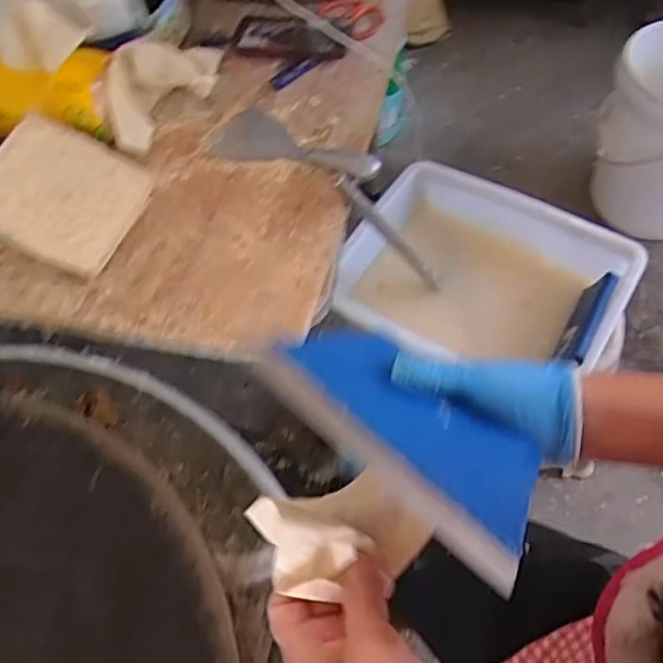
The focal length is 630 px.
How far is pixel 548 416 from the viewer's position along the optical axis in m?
0.389

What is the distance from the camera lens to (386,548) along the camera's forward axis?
0.395 meters

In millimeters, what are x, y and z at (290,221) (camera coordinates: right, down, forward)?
(-43, -122, 695)

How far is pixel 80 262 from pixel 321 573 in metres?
0.445

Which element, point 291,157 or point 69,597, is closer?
point 69,597

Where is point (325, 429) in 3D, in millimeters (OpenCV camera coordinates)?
(-2, 53, 345)

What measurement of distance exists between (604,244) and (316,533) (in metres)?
0.608

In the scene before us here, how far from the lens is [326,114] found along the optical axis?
0.771 m

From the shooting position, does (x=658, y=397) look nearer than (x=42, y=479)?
Yes

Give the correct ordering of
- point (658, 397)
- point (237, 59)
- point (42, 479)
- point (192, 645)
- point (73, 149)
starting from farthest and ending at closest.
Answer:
point (237, 59) > point (73, 149) > point (42, 479) > point (192, 645) > point (658, 397)

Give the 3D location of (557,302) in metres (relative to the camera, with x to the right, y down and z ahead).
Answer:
(0.333, -0.043, 0.896)

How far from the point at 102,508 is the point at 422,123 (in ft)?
3.892

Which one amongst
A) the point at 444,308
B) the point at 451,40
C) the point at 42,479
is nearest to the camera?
the point at 42,479

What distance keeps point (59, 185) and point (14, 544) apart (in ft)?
1.236

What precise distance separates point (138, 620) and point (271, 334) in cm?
26.2

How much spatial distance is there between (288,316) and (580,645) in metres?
0.369

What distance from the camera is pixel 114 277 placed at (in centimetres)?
68.2

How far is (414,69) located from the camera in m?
1.564

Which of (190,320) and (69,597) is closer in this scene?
(69,597)

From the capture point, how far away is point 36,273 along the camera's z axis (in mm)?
682

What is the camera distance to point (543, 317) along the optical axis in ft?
2.998

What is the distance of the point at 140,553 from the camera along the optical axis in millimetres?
503

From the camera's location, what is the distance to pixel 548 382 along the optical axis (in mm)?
396
